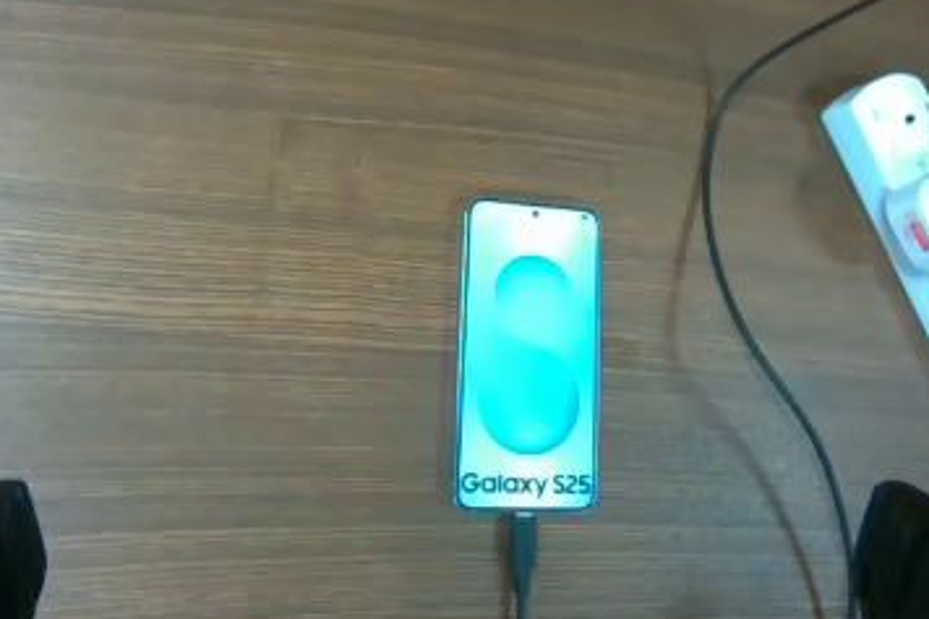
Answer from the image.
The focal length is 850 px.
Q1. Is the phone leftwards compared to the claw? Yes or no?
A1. No.

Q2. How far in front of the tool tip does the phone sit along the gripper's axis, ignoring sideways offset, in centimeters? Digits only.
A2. 27.2

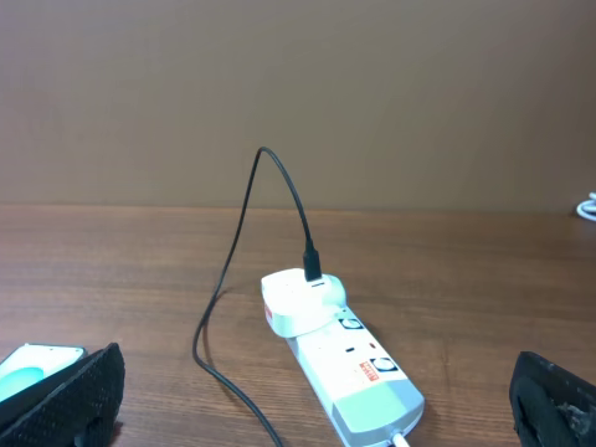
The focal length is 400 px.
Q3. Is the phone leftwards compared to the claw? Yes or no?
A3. Yes.

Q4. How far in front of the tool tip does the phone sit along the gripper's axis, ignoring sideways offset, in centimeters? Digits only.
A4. 19.2

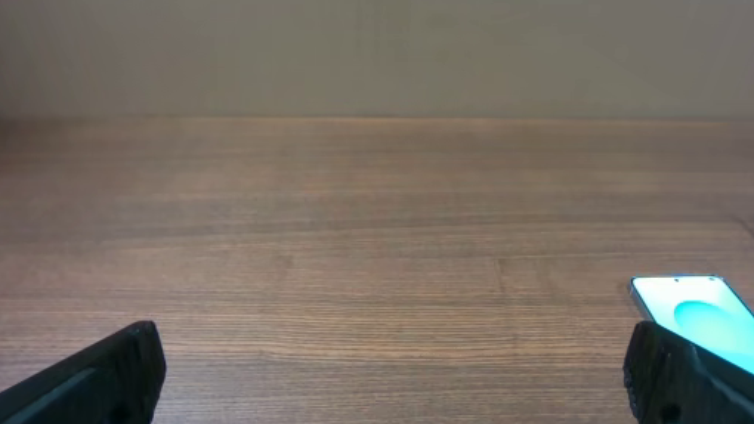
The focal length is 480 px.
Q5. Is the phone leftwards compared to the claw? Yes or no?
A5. No.

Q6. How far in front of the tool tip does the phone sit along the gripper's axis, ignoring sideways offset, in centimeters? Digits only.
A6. 18.9

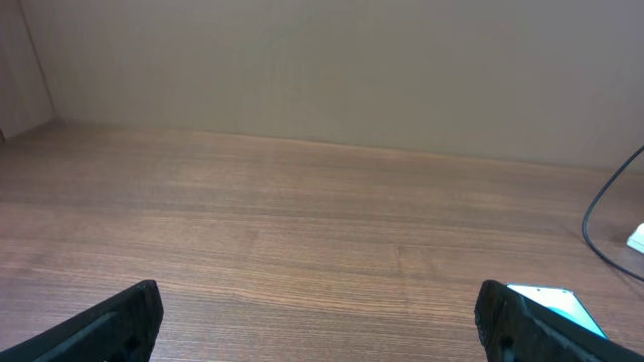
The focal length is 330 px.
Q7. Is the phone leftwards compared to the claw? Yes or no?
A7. No.

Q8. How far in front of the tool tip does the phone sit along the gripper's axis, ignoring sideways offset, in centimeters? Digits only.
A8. 16.7

